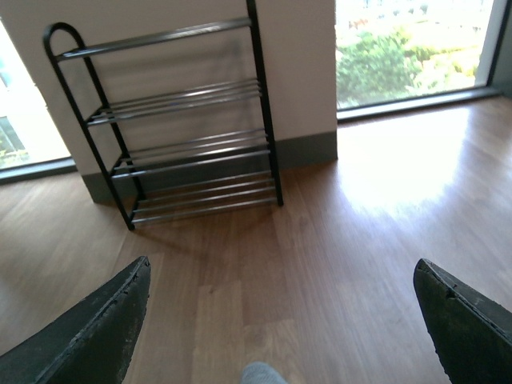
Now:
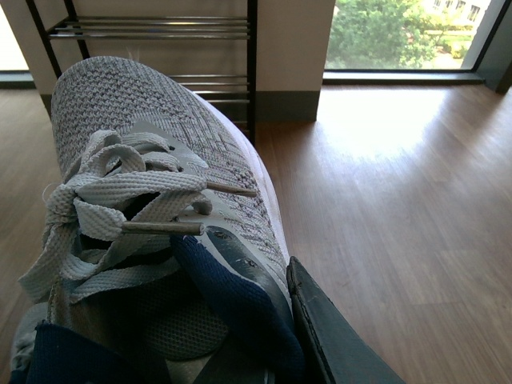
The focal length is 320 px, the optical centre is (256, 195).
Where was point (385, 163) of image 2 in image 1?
[416, 189]
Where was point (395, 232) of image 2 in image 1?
[442, 258]
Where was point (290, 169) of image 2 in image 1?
[320, 209]
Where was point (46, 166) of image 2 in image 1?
[90, 240]
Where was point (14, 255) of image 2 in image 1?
hidden
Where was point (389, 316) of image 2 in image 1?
hidden
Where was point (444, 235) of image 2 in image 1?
[497, 255]
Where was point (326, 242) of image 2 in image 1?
[370, 278]
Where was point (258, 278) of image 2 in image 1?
moved
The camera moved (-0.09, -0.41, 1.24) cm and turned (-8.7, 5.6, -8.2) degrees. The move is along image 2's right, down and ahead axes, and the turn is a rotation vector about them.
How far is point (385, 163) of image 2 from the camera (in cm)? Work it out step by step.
In image 1: (416, 189)
Lens distortion: small
Corrected for the turn = (416, 189) rotated by (8.7, -5.6, 8.2) degrees = (383, 161)
Shift in x = 383 − 385 = -2 px, too small to triangulate
Depth by eye ≈ 97.5 cm
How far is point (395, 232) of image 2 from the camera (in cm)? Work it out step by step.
In image 1: (442, 258)
Lens distortion: small
Corrected for the turn = (442, 258) rotated by (8.7, -5.6, 8.2) degrees = (392, 229)
Shift in x = 392 − 395 = -3 px, too small to triangulate
Depth by eye ≈ 76.2 cm
